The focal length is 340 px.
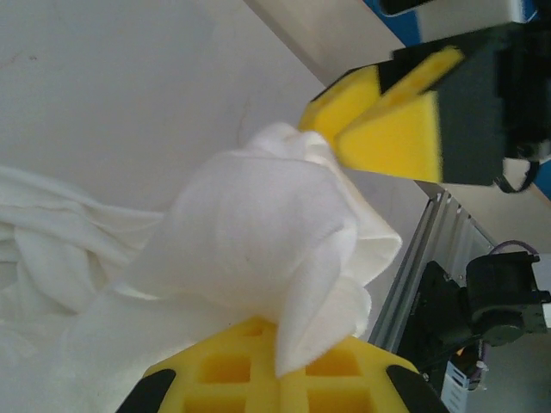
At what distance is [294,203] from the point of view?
0.081 meters

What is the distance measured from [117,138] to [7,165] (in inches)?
3.88

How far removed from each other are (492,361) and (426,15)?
520mm

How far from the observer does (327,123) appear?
17.5 cm

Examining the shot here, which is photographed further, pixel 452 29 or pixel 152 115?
pixel 152 115

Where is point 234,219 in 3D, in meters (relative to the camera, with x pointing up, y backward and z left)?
(-0.004, -0.087, 0.011)

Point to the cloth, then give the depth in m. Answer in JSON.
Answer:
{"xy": [249, 232], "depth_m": 0.084}

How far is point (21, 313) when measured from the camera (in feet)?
0.793

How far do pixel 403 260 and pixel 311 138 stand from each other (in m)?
0.442

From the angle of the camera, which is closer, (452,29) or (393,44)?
(452,29)

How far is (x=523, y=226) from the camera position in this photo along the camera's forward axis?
25.11 inches

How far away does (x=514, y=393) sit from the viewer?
0.487 meters

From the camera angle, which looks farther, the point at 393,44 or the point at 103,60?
the point at 393,44

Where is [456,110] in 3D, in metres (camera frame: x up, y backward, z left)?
(0.036, -0.126, -0.068)

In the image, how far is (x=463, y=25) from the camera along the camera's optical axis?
16.4 centimetres

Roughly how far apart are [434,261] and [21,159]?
0.537 m

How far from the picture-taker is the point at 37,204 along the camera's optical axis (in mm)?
244

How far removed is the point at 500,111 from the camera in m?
0.139
